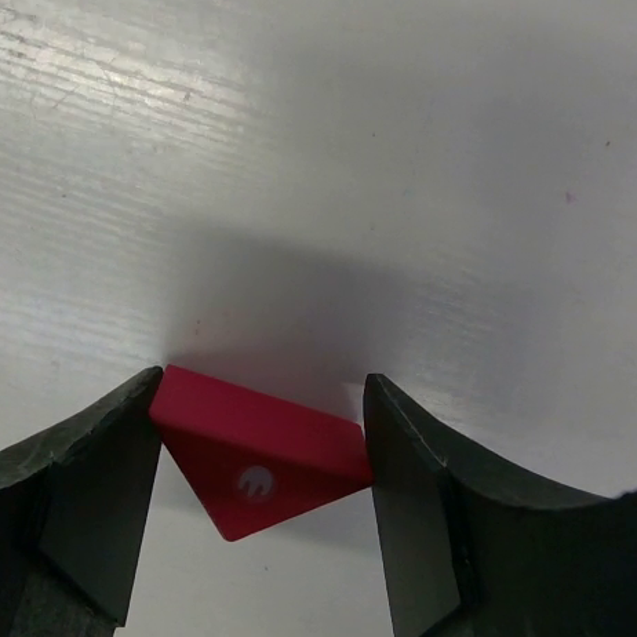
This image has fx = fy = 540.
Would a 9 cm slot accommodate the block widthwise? yes
